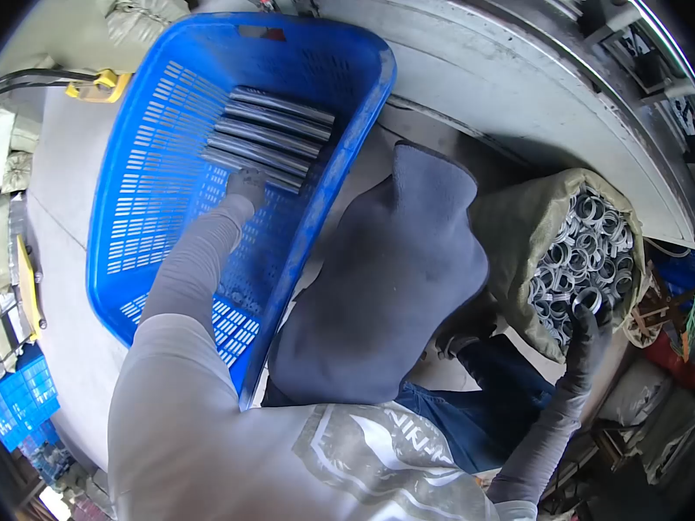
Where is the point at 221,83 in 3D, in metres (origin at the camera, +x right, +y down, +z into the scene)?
(-0.373, -0.533, 0.600)

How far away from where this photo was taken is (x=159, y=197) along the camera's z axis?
645mm

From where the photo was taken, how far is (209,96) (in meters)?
0.612

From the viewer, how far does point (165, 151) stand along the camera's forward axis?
22.66 inches

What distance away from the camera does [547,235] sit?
0.384m

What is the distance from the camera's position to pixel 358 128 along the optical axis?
0.345m

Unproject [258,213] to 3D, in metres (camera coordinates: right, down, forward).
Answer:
(-0.274, -0.148, 0.790)

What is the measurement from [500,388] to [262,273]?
726 millimetres

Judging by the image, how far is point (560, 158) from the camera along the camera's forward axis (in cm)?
40.1

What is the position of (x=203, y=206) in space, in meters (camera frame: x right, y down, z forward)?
(-0.498, -0.192, 0.820)

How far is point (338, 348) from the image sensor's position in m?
0.293

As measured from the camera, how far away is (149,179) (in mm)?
571

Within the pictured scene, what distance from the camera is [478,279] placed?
267 mm
